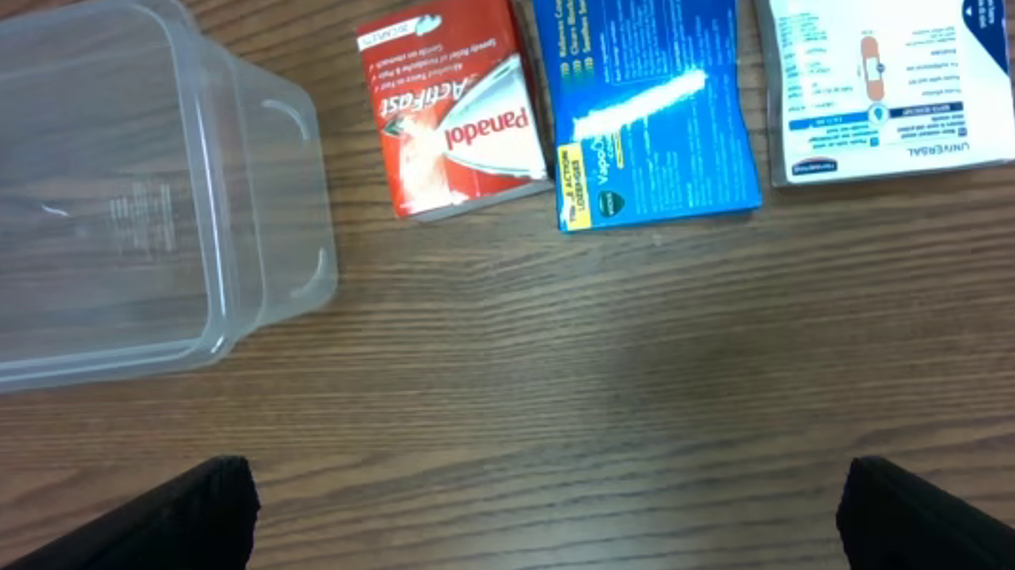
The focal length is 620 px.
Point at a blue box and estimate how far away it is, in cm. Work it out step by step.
Location: (635, 8)
Edges: (550, 91), (736, 69)
Apparent size = √((736 − 550)² + (91 − 69)²) = 187 px
True size ≈ 7.3 cm
Depth = focal length × true size / apparent size = 620 × 7.3 / 187 = 24.2 cm
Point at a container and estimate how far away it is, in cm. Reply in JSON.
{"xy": [136, 227], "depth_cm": 33.2}
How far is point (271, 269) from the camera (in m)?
0.248
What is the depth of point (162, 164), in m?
0.327
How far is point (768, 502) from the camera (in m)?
0.276
